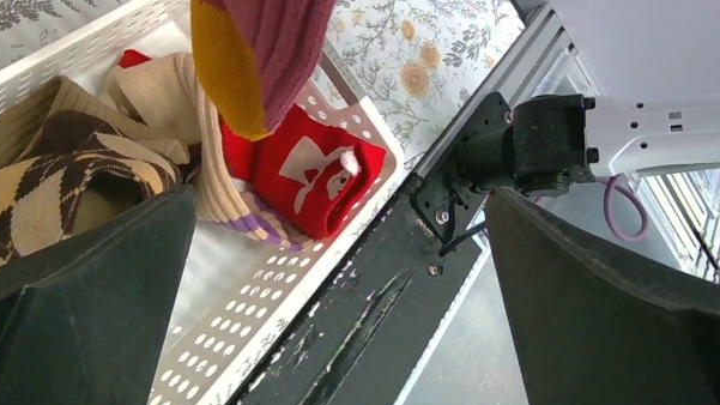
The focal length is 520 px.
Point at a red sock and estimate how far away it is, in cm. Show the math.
Pixel: (291, 165)
Opposite edges: (265, 199), (320, 124)
Apparent size = sqrt((320 - 265)**2 + (199 - 124)**2) = 93 px
Physical size ~ 7.2 cm
Distance from the camera = focal length * physical size / apparent size = 520 * 7.2 / 93 = 40.3 cm
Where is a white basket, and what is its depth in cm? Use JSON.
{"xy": [239, 304], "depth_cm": 35.9}
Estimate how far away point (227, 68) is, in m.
0.208
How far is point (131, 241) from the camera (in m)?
0.105
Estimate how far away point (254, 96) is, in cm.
20.7
